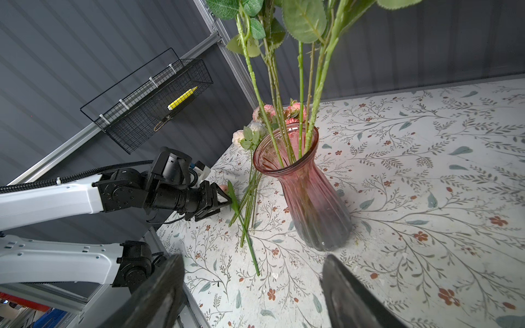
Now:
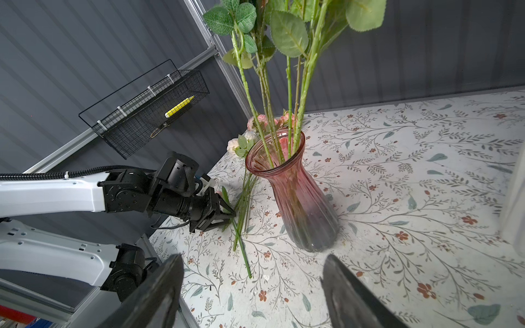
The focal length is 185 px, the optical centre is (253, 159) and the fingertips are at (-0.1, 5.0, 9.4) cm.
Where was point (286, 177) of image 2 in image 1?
[297, 176]
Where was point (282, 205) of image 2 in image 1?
[292, 204]
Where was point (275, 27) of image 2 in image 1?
[287, 8]
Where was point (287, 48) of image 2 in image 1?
[301, 33]
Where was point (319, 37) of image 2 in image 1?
[341, 18]
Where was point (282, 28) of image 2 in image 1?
[296, 8]
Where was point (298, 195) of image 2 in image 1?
[309, 194]
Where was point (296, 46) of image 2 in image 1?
[312, 30]
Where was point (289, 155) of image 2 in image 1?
[300, 152]
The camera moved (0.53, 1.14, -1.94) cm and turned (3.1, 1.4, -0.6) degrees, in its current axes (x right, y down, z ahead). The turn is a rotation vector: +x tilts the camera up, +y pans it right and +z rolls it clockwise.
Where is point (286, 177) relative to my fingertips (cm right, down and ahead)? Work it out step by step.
Match in image 1: (297, 176)
Lens distortion: small
Without the rotation = (297, 176) rotated by (-3.1, -1.4, 0.6) degrees = (292, 186)
Shift in y = 186 - 177 = 9 px, too small to triangulate
Depth: about 26.6 cm
Right of the camera: about 4.8 cm
Down from the camera: about 2.4 cm
Offset = (right, down, depth) - fingertips = (4.8, 2.4, 26.6) - (-0.1, 5.0, 9.4) = (4.9, -2.6, 17.2) cm
Would closing now pinch that exact spot? no
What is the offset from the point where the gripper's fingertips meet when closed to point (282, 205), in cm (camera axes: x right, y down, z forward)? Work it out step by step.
Match in image 1: (292, 204)
Lens distortion: small
Without the rotation = (292, 204) rotated by (-3.1, -1.4, 0.6) degrees = (287, 215)
Shift in y = 215 - 205 = 10 px
Pixels from centre = 215 - 159 = 56 px
Depth = (focal length * move down - pixels from centre * move ahead) / shift = (185 * 1.14 - 56 * (-1.94)) / 10 = (210.9 - (-108.64)) / 10 = 319.54 / 10 = 32.0 cm
Right of the camera: about 5.1 cm
Down from the camera: about 7.5 cm
Offset = (right, down, depth) - fingertips = (5.1, 7.5, 32.0) - (-0.1, 5.0, 9.4) = (5.2, 2.5, 22.6) cm
Would closing now pinch that exact spot? no
